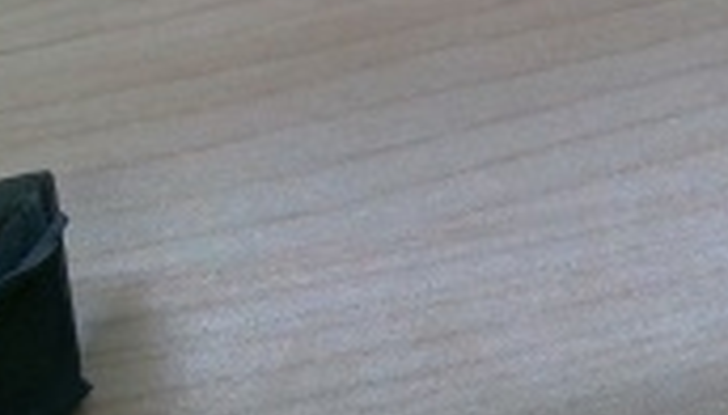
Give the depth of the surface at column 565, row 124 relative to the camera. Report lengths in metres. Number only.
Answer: 0.108
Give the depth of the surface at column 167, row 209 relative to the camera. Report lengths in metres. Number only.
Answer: 0.107
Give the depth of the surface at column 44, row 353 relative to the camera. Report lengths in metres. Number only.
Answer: 0.082
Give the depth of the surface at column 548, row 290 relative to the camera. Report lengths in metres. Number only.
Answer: 0.100
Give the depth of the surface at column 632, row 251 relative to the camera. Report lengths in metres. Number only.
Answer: 0.101
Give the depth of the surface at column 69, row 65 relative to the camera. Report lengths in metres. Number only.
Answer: 0.116
